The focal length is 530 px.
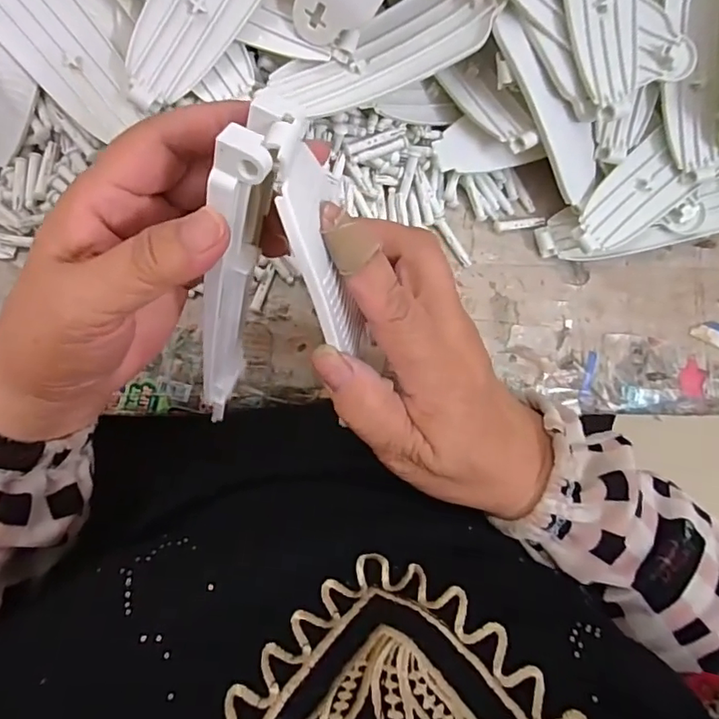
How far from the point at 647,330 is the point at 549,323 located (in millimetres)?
77

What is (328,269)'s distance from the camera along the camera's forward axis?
187 mm

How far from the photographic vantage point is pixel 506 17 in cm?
28.8

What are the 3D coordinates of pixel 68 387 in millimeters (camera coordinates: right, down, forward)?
(-107, 9, 194)

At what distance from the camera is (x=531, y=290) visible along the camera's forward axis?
1.248 feet

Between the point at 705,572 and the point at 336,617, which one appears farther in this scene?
the point at 705,572

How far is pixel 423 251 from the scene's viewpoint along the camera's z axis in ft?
0.691

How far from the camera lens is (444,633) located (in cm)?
19.5

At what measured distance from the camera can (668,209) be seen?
36.6cm

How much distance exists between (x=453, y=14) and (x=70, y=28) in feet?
0.754

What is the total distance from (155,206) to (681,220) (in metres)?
0.354

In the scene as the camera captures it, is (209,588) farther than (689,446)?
No

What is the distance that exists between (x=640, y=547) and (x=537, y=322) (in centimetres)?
16.3

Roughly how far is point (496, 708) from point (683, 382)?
12.27 inches

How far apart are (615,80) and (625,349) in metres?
0.187

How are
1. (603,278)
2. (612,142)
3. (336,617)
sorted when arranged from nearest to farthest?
(336,617) < (612,142) < (603,278)

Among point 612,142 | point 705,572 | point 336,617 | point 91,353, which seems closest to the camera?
point 91,353

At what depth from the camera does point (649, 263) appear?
395mm

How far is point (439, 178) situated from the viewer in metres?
0.358

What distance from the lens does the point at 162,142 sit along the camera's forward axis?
0.567ft

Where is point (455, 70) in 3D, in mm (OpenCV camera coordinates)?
(64, -193, 330)

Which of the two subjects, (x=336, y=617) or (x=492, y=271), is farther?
(x=492, y=271)

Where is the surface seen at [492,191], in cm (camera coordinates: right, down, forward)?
(9.5, -12.3, 37.0)
